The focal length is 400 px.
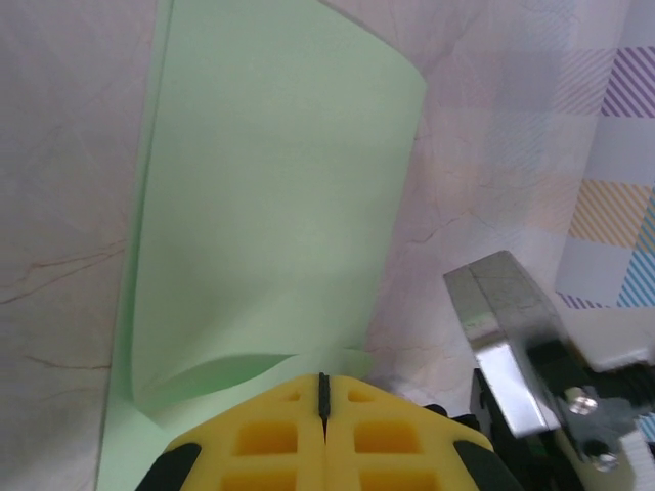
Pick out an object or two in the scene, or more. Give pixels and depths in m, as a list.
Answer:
- paper [276,205]: 0.110 m

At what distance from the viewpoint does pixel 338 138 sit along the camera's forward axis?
12.3 cm

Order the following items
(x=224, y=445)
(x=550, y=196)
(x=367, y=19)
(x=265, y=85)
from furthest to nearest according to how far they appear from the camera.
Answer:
(x=550, y=196)
(x=367, y=19)
(x=265, y=85)
(x=224, y=445)

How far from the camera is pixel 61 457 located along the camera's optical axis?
8.1 cm

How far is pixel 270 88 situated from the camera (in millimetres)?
99

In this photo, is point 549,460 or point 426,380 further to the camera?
point 426,380

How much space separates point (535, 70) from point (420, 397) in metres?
0.221

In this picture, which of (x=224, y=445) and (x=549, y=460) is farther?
(x=549, y=460)

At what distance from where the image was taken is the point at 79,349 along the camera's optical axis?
0.258ft

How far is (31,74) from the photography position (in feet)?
0.204

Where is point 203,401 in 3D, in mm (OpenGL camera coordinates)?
(-32, -42, -107)

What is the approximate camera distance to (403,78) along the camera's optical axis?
0.468 feet

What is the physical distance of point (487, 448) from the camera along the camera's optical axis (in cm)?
6.1

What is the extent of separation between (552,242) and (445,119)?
37.0 centimetres

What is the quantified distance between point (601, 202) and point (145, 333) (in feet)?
2.117

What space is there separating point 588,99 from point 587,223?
0.214 metres

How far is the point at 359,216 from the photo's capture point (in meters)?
0.143

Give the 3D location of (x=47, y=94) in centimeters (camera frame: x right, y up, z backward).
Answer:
(-4.4, 2.5, -6.4)
